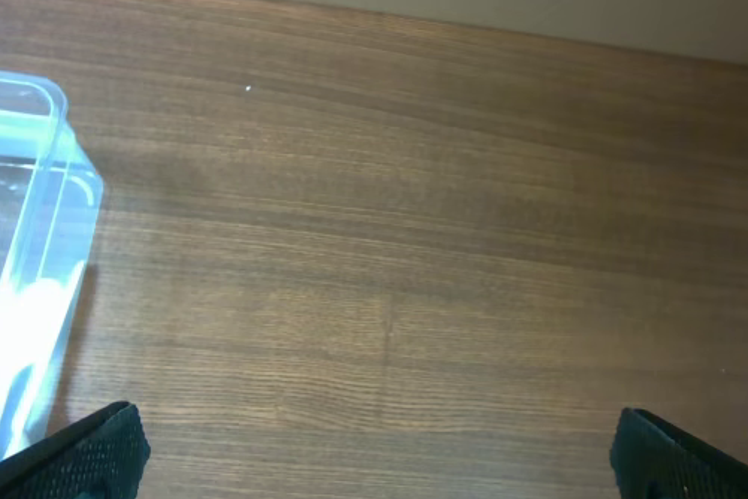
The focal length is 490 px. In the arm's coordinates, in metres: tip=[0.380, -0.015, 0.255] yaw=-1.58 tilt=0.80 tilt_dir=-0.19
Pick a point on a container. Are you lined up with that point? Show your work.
Container: at (2, 178)
Going straight down, the gripper lands at: (309, 431)
Error right in the image ≈ -0.242 m
Error up in the image ≈ 0.178 m
Image right, in the arm's axes = (cos(yaw), sin(yaw)) = (cos(-1.58), sin(-1.58)) = (-0.009, -1.000)
Image up, in the arm's axes = (-sin(yaw), cos(yaw)) = (1.000, -0.009)
Move = error right × image right + error up × image up = -0.242 × (-0.009, -1.000) + 0.178 × (1.000, -0.009) = (0.180, 0.240) m
New position = tip + move = (0.380, -0.015) + (0.180, 0.240) = (0.560, 0.225) m
Length of the move = √(0.180² + 0.240²) = 0.300 m
Lined up (within 0.02 m)? 0.300 ≥ 0.02, so no
